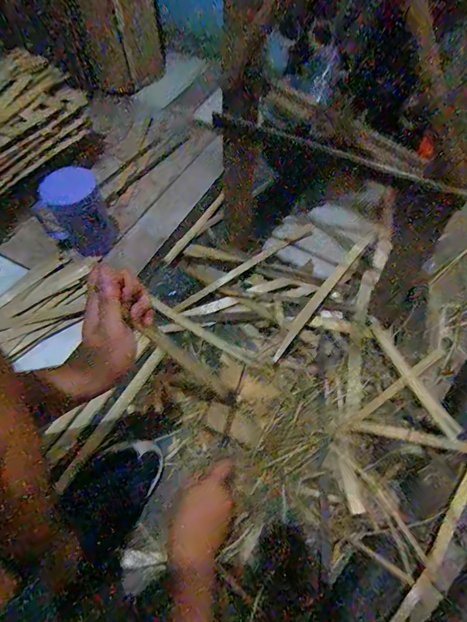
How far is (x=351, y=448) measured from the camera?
541 millimetres

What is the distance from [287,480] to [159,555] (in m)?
0.210

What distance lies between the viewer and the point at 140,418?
2.103ft

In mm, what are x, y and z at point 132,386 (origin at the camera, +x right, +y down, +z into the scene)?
(-182, 137, 671)

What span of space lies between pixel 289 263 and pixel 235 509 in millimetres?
453

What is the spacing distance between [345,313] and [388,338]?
9.1 cm

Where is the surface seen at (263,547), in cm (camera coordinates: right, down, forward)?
(4.3, 33.7, 52.8)

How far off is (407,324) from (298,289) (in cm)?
21.7

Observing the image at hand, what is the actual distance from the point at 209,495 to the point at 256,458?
0.090 m

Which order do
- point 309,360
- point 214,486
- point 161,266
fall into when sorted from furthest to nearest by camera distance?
point 161,266, point 309,360, point 214,486

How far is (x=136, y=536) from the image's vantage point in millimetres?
537

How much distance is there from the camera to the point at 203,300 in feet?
2.434

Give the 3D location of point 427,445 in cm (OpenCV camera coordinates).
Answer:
(29.0, 20.1, 55.4)

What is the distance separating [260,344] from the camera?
703mm

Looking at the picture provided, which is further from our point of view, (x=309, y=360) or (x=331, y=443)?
(x=309, y=360)

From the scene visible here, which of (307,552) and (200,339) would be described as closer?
(307,552)

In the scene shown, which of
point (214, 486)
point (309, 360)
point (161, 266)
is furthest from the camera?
point (161, 266)

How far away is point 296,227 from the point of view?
77.0 centimetres

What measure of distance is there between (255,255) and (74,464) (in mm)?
500

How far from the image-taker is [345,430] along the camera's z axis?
546 mm

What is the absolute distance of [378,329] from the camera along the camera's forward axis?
70.6 centimetres

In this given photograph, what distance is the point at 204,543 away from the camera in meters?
0.537

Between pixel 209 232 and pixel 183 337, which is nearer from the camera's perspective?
pixel 183 337
